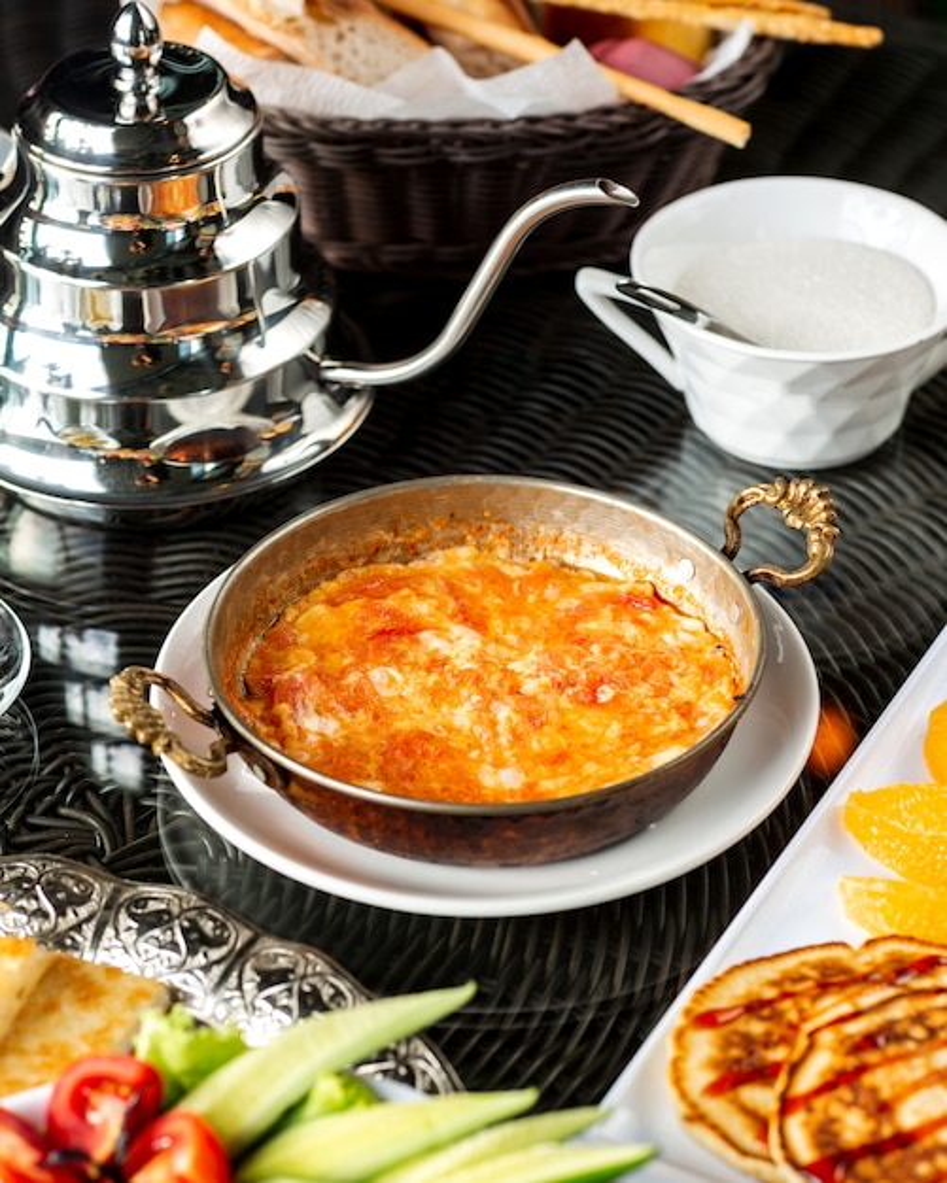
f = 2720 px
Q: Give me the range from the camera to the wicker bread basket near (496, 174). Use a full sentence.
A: Measured from the camera, the wicker bread basket near (496, 174) is 1107 millimetres away.
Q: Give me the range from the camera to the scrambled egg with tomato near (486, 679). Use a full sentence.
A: Measured from the camera, the scrambled egg with tomato near (486, 679) is 885 millimetres away.
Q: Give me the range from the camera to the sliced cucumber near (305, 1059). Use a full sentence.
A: Measured from the camera, the sliced cucumber near (305, 1059) is 754 millimetres away.
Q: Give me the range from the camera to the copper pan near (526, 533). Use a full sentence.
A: Measured from the camera, the copper pan near (526, 533) is 952 millimetres away.
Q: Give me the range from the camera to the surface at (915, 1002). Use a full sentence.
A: Measured from the camera, the surface at (915, 1002) is 782 millimetres away.
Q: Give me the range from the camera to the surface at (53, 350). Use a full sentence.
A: Measured from the camera, the surface at (53, 350) is 970 millimetres away.
